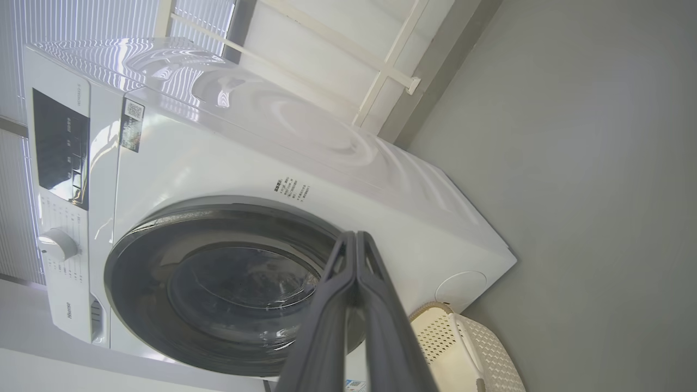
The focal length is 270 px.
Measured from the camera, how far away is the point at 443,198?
22.56 inches

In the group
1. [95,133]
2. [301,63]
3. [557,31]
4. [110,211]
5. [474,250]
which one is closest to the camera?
[95,133]

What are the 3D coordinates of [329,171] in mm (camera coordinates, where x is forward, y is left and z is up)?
(394, 27, 35)

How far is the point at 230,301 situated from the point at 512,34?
1.051m

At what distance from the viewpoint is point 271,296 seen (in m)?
0.598

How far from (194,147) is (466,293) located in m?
0.538

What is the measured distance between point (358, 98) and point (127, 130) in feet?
2.962

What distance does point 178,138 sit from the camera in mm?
325

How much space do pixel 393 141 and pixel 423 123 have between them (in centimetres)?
13.8

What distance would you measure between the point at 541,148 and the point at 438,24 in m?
0.743

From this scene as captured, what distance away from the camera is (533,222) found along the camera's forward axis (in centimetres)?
50.7

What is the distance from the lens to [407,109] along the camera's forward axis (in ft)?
3.457

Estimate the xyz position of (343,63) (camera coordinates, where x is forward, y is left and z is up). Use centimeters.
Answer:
(103.0, 1.4, 50.9)

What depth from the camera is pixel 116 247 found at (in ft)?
1.184

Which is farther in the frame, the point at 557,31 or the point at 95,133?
the point at 557,31

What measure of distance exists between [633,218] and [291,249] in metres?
0.499

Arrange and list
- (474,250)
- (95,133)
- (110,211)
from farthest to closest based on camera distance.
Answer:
(474,250) > (110,211) > (95,133)

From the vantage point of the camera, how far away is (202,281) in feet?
1.840

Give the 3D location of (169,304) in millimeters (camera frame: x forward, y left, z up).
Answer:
(491, 336, -207)

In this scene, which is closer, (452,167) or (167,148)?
(167,148)

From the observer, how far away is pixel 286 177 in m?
0.365

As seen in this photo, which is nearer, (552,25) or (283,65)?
(552,25)

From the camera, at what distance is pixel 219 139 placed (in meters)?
0.331
